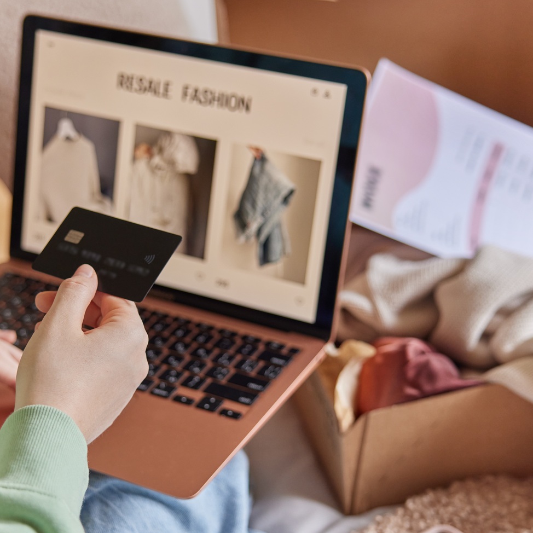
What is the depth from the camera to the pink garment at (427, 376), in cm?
73.7
